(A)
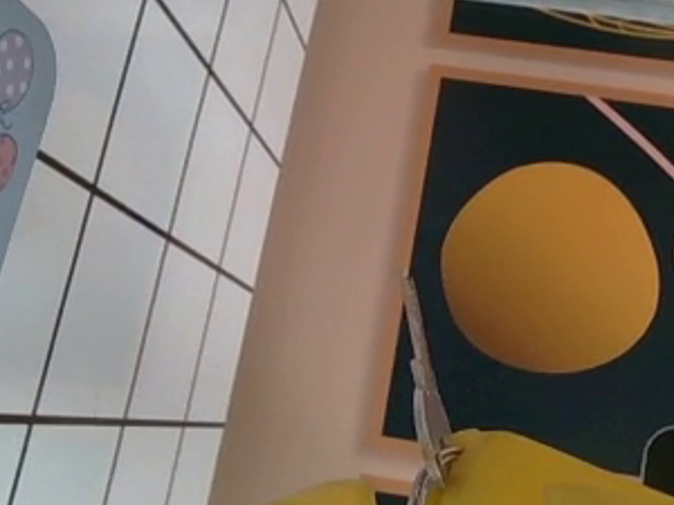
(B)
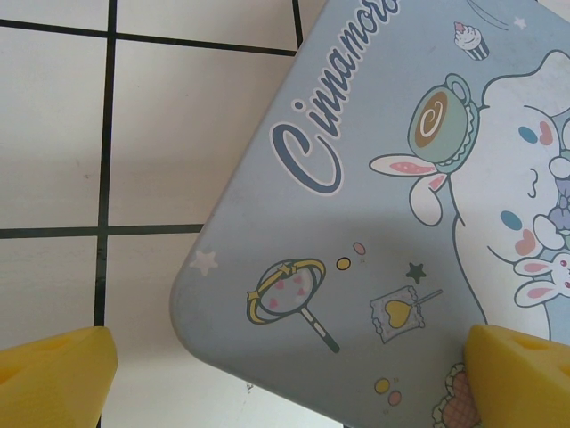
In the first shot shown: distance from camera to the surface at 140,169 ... 17.7in.
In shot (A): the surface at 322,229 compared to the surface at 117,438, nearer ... The surface at 117,438.
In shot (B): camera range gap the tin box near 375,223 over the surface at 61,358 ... 0.8in.
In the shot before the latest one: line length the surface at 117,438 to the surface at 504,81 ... 17.8in.
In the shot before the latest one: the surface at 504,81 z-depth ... 29.9in.
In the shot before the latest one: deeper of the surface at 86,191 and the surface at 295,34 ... The surface at 295,34.
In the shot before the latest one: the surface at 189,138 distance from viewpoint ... 20.1in.
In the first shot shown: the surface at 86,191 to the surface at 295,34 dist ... 12.8in.
